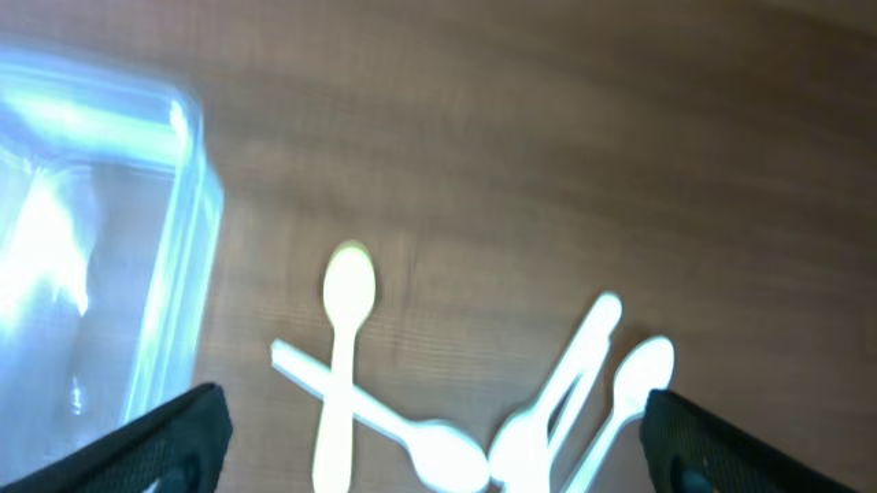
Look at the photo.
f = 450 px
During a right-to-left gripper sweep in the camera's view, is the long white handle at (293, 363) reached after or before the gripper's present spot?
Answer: after
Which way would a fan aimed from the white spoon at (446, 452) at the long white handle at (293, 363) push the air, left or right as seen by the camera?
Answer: left
